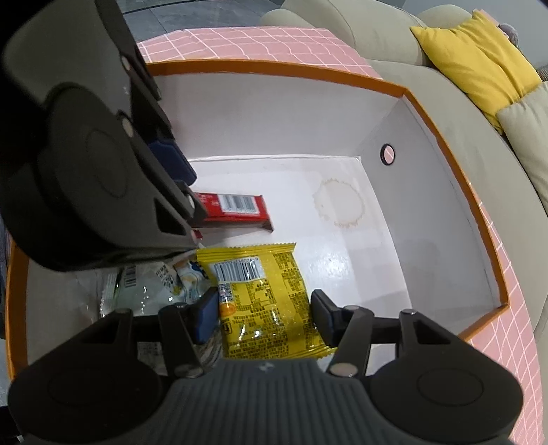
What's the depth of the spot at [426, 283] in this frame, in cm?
21
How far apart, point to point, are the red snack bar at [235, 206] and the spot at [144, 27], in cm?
160
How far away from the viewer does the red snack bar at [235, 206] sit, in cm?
20
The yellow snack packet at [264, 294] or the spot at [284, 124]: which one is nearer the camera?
yellow snack packet at [264, 294]
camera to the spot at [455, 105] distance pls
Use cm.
49
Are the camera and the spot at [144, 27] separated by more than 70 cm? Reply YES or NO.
YES
